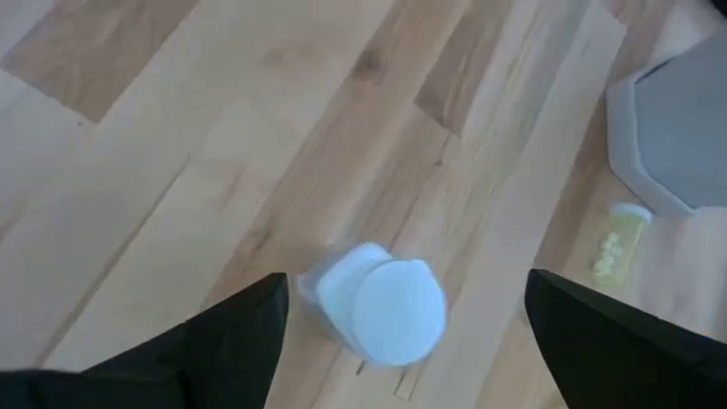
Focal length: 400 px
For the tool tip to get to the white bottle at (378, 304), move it 8 mm left, 23 mm down and 29 mm forward.
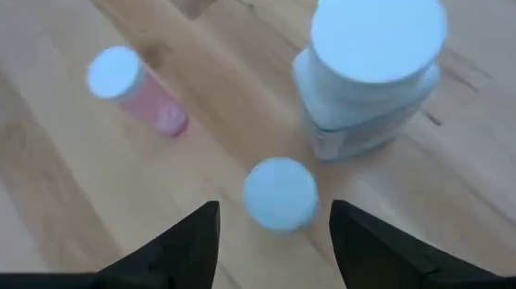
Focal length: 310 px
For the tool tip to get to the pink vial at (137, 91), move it 61 mm left, 38 mm up and 46 mm forward.
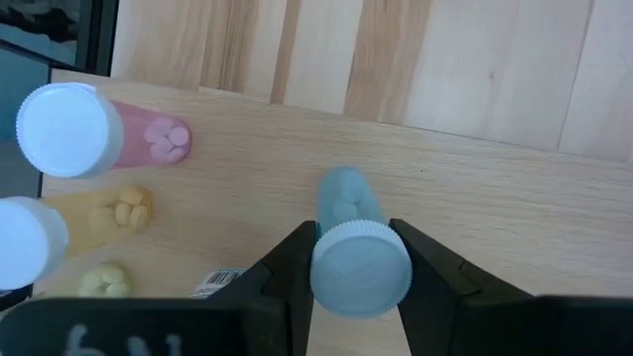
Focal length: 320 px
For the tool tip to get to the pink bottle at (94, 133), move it 73 mm left, 37 mm up and 9 mm back.
